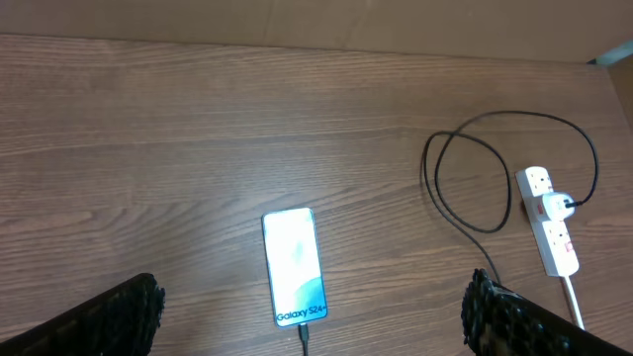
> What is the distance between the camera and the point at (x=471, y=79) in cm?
68.0 centimetres
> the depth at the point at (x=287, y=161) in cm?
51.0 centimetres
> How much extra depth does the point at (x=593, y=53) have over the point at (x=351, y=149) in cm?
22.1 centimetres
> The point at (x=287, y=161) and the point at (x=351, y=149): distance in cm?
11.6 centimetres
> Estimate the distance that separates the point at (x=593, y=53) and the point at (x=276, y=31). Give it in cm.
78.2 centimetres
